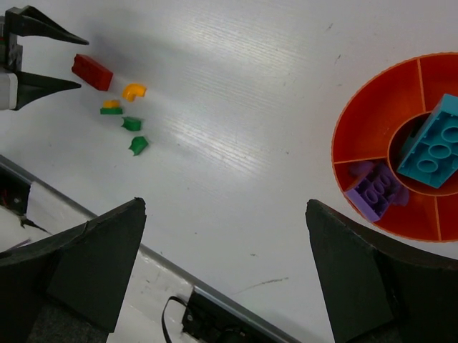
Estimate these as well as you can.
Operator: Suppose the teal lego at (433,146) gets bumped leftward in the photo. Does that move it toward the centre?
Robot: Yes.
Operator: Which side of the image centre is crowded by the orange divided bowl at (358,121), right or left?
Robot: Right.
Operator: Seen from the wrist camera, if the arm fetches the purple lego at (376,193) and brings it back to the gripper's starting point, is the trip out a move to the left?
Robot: No.
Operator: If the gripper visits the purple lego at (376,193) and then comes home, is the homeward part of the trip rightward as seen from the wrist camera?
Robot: No.
